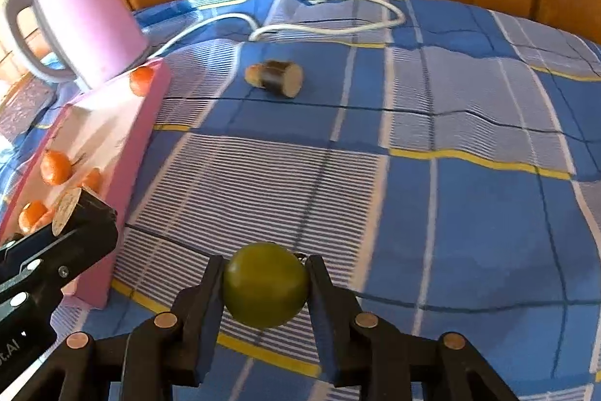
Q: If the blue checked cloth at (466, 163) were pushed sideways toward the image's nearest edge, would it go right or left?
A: right
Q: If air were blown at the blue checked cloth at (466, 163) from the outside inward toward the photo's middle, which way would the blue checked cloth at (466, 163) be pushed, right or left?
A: left
